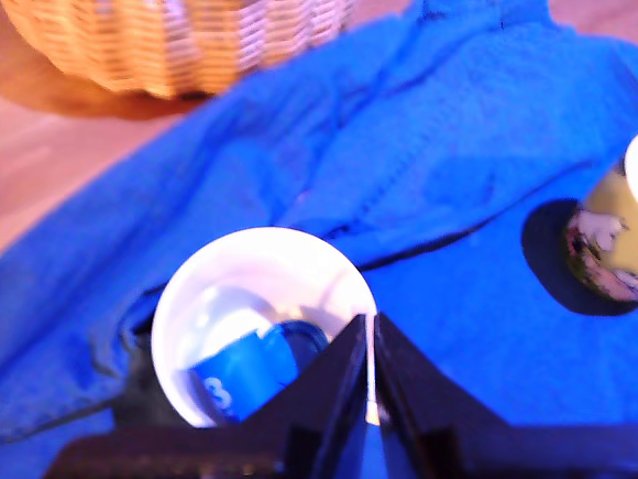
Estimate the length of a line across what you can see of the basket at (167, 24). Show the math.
Real size ≈ 19.1 cm
Edges: (13, 24), (343, 24)
Size in pixels = 343 - 13 = 330 px
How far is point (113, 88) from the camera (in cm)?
30.0
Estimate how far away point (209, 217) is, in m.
0.274
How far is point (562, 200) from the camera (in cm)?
33.7
